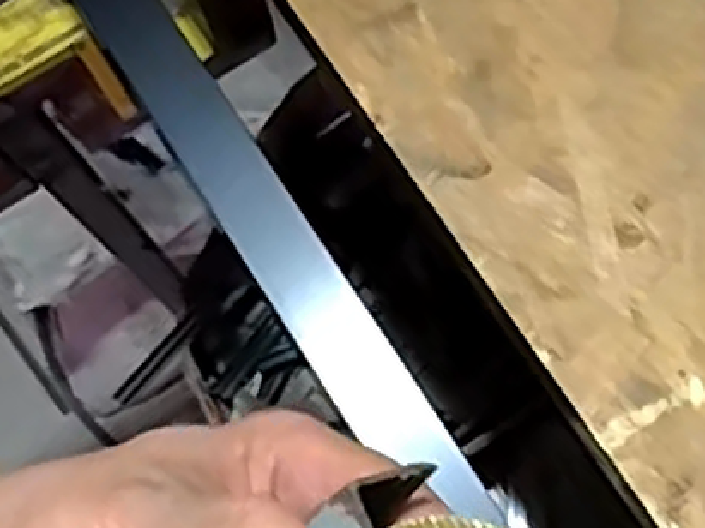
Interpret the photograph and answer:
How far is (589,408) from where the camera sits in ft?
1.753

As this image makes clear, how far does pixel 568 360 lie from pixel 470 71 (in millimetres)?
163

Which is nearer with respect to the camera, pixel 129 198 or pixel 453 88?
pixel 453 88

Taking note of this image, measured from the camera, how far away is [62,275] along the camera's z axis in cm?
121.0

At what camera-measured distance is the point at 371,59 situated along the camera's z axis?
0.594 meters

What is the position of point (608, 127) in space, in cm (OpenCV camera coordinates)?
(13.6, -7.2, 58.3)

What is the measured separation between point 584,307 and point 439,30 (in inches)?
6.64

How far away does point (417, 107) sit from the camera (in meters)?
0.585

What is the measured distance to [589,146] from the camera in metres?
0.575

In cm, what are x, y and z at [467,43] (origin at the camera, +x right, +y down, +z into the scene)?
(6.2, -11.9, 59.3)

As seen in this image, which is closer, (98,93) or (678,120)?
(678,120)

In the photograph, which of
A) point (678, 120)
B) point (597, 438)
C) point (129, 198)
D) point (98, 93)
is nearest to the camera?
point (597, 438)

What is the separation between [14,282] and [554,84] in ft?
2.643

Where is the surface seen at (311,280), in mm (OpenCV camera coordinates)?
(-20, 8, 545)

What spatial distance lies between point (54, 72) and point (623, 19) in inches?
12.69

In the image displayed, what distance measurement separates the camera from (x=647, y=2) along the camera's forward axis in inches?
23.67

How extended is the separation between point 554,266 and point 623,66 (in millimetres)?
123

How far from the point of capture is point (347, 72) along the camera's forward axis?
0.592 meters

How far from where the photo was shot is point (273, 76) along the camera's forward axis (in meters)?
1.286

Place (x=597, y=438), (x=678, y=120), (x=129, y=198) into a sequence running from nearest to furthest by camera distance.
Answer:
(x=597, y=438)
(x=678, y=120)
(x=129, y=198)

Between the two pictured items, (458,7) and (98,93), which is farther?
(98,93)

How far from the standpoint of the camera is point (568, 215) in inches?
22.29

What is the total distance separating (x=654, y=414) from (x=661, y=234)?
0.093m
